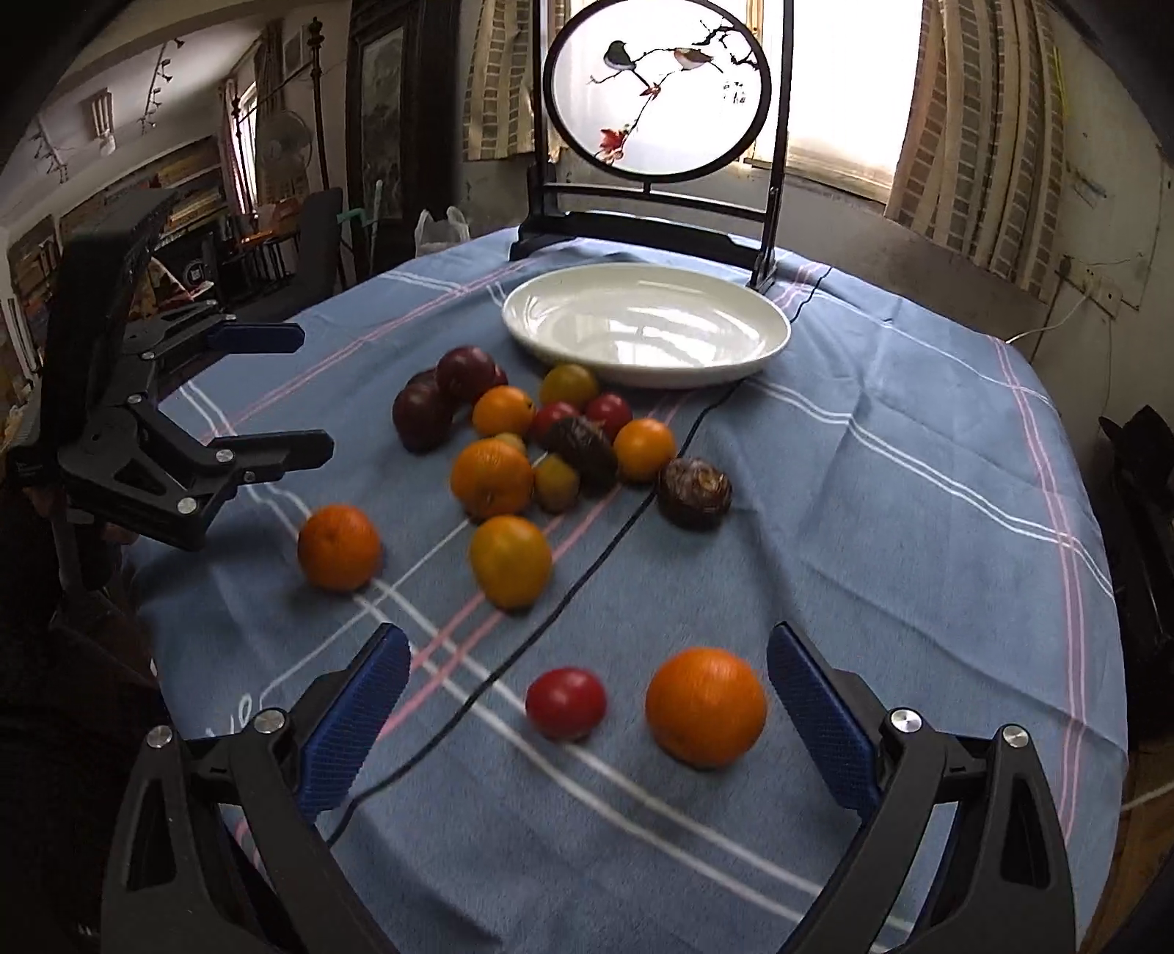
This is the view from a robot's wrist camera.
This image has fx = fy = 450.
The span of the orange fruit at pixel <511, 558> from edge to edge is 3.5 cm.
Checking the white plate against the orange fruit at pixel <511, 558>, the farther from the camera turns out to be the white plate.
Relative to the camera, the red tomato at pixel <564, 700> sits at a depth of 15.0 cm.
